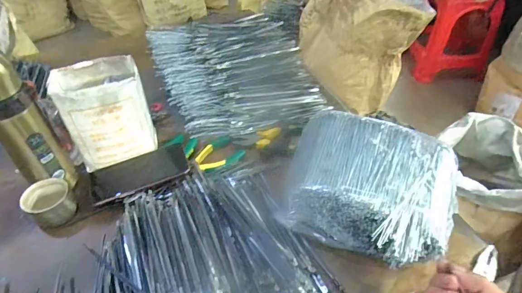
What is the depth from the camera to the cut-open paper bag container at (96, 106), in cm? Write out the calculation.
Edge pixels: (83, 61), (118, 163)
True size parallel to the image plane ≈ 17.7 cm
Size in pixels = √((118 - 83)² + (163 - 61)²) = 108 px
Focal length ≈ 360 px
Distance from the camera = focal length · true size / size in pixels = 360 · 17.7 / 108 = 59.0 cm
